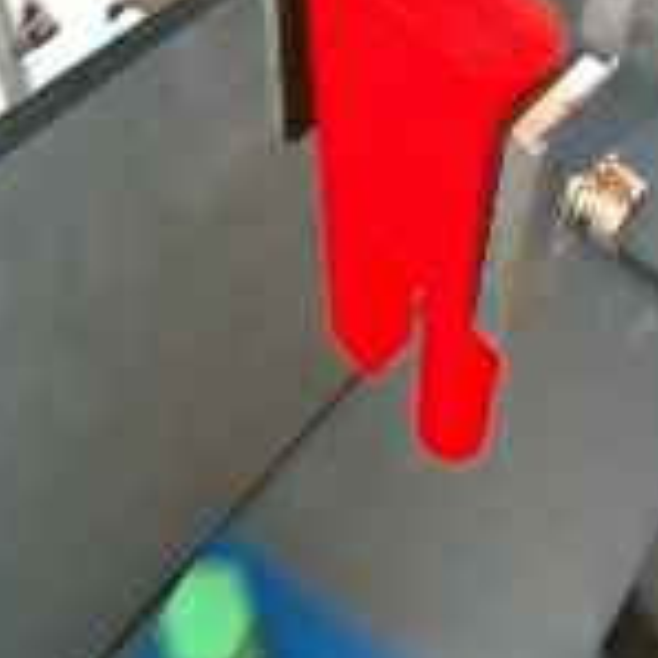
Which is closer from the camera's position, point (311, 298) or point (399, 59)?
point (399, 59)

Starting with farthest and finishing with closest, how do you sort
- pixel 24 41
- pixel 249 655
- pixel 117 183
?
pixel 24 41
pixel 117 183
pixel 249 655

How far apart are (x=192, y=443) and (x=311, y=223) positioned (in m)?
0.14

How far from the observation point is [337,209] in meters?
0.17

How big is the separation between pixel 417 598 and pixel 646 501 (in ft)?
0.53

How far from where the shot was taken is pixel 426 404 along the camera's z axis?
0.591ft

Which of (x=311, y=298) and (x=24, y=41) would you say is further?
(x=24, y=41)

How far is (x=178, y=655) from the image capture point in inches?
12.14

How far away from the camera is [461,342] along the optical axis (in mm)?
155

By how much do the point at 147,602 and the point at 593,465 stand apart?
0.965 ft

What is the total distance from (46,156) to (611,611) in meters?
0.39

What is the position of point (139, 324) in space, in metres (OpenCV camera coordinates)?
(-0.113, -0.002, 0.417)

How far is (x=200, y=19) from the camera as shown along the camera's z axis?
1.443 feet

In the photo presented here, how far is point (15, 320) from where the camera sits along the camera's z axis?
384 mm

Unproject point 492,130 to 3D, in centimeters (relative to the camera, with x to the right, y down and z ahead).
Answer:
(2.7, -2.5, 11.4)

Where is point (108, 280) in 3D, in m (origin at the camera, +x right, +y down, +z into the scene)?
(-0.128, -0.021, 0.409)

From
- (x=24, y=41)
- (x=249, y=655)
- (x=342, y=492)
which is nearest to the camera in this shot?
(x=249, y=655)

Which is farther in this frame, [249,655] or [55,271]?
[55,271]

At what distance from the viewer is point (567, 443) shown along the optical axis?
46.6cm

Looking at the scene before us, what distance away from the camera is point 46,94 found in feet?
1.38

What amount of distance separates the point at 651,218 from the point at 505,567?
0.813 feet

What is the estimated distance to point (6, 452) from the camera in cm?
38.0

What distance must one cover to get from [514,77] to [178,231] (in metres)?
0.34
